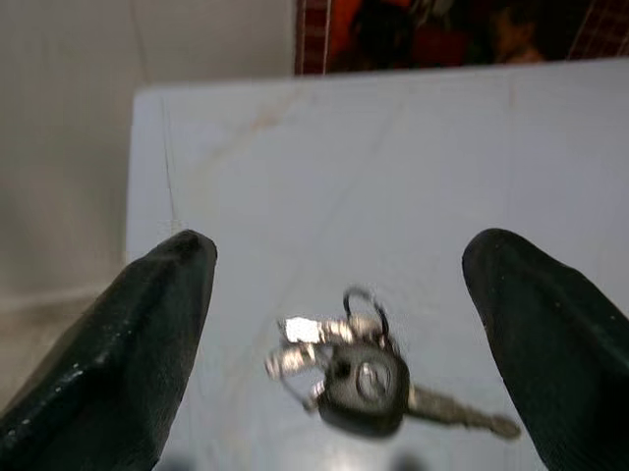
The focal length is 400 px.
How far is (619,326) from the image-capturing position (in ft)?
0.202

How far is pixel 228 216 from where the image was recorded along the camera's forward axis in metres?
0.249

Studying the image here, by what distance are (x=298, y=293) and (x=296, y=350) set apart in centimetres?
3.4

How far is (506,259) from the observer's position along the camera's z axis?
0.085 meters

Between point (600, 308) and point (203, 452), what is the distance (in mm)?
132

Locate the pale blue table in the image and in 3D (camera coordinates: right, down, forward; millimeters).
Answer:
[413, 167], at (78, -45, 311)

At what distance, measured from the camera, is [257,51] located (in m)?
0.794

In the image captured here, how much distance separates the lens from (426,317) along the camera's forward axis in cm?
19.2

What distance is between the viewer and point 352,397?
0.500 ft

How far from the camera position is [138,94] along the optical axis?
0.400m

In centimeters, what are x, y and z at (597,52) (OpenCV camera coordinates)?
(78.2, -47.4, 110.1)

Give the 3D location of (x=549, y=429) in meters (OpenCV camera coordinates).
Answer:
(0.042, 0.037, 0.071)

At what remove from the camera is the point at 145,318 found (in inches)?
2.49

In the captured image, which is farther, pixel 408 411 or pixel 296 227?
pixel 296 227

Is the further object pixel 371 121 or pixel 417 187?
pixel 371 121

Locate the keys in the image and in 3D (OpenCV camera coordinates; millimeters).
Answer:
(368, 373), at (22, 59, 159)

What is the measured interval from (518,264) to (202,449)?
0.124m

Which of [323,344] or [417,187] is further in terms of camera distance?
[417,187]
